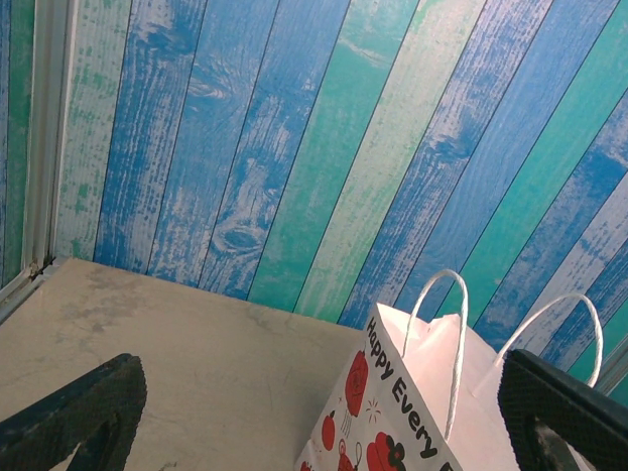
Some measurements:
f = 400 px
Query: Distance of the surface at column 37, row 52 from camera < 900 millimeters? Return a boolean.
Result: true
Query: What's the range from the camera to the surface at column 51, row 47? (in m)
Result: 0.533 meters
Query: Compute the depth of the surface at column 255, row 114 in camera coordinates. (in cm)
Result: 62.3 centimeters
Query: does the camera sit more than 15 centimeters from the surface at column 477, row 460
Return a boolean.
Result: true
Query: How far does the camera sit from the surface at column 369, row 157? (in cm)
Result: 66.5 centimeters
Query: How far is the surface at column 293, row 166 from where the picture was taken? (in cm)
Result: 66.4 centimeters
